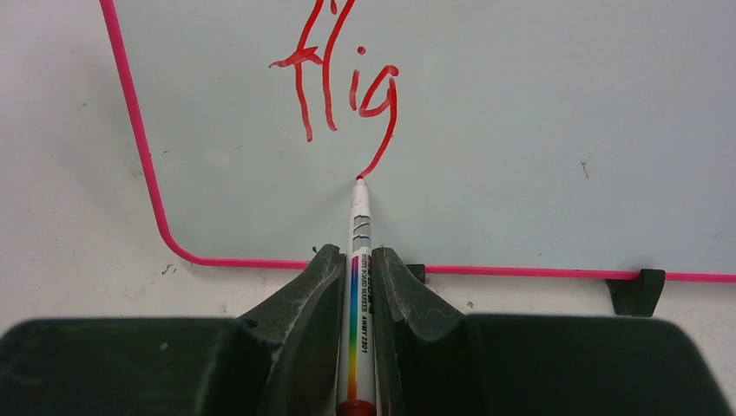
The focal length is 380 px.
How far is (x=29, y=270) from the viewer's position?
0.24m

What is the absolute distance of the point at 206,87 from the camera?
0.601 ft

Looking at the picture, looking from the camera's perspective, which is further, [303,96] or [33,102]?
[33,102]

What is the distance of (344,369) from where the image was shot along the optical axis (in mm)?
100

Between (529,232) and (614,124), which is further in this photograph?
(529,232)

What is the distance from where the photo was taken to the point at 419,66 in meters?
0.18

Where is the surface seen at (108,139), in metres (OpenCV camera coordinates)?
(-0.198, -0.053, 0.288)

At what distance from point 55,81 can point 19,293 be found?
18.0cm

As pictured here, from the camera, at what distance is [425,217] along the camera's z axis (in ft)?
0.70

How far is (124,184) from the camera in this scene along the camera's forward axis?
273 mm

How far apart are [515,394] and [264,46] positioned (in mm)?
180

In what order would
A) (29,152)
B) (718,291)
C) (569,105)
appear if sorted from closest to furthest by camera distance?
(569,105) < (718,291) < (29,152)

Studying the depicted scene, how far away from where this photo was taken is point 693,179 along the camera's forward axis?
200mm

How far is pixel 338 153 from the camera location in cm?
19.7

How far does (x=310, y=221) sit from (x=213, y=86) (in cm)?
8.6

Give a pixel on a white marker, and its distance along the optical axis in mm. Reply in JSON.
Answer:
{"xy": [360, 217], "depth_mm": 169}

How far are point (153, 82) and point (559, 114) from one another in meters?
0.20

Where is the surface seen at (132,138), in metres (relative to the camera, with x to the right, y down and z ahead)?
(-0.180, -0.054, 0.289)
